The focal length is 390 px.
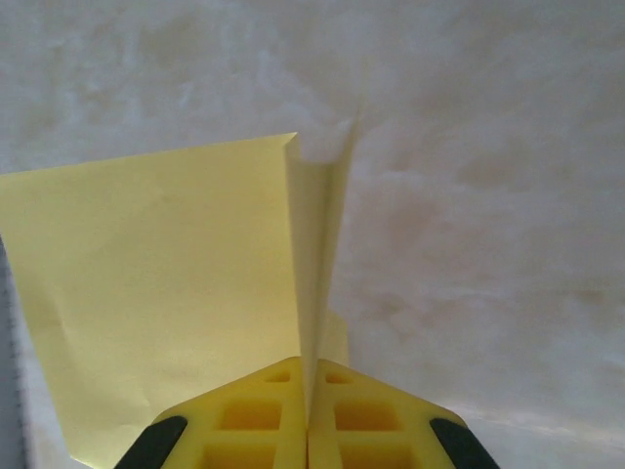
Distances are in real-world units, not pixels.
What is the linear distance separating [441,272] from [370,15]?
143 millimetres

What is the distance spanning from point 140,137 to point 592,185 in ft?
0.916

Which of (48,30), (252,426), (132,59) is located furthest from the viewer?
(48,30)

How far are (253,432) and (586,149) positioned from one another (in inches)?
7.52

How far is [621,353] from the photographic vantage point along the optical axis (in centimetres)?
17.7

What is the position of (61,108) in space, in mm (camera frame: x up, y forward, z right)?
(106, 312, -201)

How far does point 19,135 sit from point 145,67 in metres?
0.158

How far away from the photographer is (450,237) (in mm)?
202

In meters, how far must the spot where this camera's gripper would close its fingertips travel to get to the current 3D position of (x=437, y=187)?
0.141

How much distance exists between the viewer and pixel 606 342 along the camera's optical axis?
0.179 m

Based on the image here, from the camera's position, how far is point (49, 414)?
367 millimetres

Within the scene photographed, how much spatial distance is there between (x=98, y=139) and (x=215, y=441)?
30.3 centimetres

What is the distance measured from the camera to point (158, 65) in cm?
26.6

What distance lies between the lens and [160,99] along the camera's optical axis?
0.269 m

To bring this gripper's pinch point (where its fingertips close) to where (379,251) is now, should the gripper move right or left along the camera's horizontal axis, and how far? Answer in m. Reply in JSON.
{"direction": "right", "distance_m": 0.041}

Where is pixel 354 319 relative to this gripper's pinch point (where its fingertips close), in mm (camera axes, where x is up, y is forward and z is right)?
(-15, 135, 28)

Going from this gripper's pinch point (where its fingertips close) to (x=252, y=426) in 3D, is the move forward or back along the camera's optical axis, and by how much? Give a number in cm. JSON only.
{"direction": "back", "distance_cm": 2.1}

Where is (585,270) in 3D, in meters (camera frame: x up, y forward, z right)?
(-0.015, 0.179, 0.132)

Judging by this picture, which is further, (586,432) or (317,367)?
(586,432)

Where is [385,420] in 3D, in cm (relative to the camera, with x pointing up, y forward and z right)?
(-3.4, 7.1, 1.5)

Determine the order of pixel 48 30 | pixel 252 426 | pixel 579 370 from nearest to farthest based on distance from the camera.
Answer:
1. pixel 252 426
2. pixel 579 370
3. pixel 48 30

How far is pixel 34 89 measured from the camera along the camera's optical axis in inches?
12.67

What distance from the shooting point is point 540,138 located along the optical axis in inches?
7.09

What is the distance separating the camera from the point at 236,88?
243 mm

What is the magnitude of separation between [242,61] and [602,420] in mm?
275

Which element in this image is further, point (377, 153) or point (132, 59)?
point (132, 59)

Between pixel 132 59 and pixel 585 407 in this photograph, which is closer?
pixel 585 407
